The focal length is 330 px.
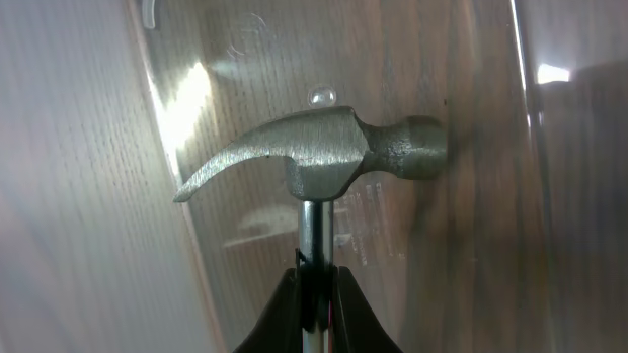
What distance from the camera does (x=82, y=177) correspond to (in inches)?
6.81

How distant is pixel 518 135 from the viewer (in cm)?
13.5

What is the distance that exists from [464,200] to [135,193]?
0.528 feet

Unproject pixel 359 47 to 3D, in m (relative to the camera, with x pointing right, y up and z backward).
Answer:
(0.019, 0.055, -0.139)

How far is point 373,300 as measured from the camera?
15.9 centimetres

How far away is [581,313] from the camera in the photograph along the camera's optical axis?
0.475 ft

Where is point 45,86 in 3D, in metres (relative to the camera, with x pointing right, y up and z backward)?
(-0.138, 0.046, -0.167)

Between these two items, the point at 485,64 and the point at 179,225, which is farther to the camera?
the point at 179,225

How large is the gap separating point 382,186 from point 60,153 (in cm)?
16.8

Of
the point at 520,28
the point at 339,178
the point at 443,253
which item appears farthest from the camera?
the point at 443,253

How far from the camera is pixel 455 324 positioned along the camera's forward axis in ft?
0.508

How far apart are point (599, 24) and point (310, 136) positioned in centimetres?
12.7

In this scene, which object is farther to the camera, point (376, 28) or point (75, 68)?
point (75, 68)

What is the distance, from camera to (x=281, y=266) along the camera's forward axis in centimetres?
16.4

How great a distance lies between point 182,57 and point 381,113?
0.313ft

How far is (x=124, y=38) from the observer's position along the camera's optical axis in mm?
155

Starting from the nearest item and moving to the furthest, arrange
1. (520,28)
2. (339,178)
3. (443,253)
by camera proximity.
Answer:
(339,178) → (520,28) → (443,253)

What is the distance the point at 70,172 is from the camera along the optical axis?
17.4 cm

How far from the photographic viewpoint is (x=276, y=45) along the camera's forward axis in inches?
5.68

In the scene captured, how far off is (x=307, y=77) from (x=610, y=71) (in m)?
0.119

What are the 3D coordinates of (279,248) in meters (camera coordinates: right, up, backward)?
(-0.017, -0.035, -0.162)

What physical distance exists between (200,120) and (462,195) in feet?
0.410
